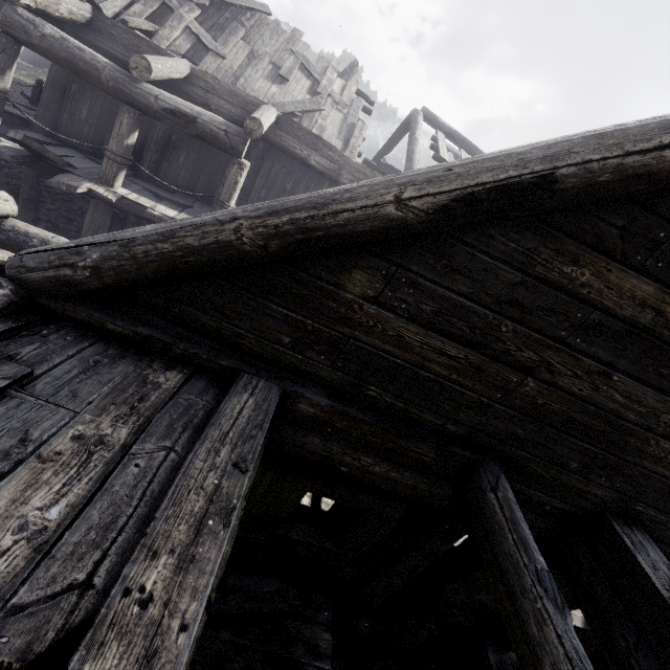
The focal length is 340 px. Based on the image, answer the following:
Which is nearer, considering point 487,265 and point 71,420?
point 71,420

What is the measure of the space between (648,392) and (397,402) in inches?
83.4

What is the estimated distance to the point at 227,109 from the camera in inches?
341

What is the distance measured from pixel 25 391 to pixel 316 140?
933cm

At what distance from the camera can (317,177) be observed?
9742 millimetres

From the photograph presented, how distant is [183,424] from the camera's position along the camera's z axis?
7.63 feet

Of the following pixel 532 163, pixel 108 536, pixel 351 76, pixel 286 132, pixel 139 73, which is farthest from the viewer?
pixel 351 76

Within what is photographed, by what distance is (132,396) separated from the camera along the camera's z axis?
241 cm

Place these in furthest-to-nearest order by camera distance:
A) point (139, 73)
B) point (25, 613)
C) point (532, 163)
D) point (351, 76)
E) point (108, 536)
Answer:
point (351, 76)
point (139, 73)
point (532, 163)
point (108, 536)
point (25, 613)

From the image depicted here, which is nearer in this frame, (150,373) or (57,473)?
(57,473)

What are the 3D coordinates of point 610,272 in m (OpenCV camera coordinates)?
(2.05, -0.46, 2.49)

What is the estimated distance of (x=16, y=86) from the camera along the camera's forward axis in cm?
2294

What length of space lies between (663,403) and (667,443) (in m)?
0.47

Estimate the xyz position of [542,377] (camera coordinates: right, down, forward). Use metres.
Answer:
(1.79, 0.36, 2.88)

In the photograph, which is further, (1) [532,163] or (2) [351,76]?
(2) [351,76]

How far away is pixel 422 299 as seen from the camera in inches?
106

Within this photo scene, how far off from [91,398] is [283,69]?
1188 cm

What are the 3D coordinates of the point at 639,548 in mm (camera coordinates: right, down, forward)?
(2830, 1982, 3117)

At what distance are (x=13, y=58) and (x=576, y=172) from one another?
9658 millimetres

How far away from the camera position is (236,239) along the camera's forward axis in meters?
2.34

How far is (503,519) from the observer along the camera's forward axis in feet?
8.57

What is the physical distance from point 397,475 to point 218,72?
11.3 m

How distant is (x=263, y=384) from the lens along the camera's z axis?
2834 mm
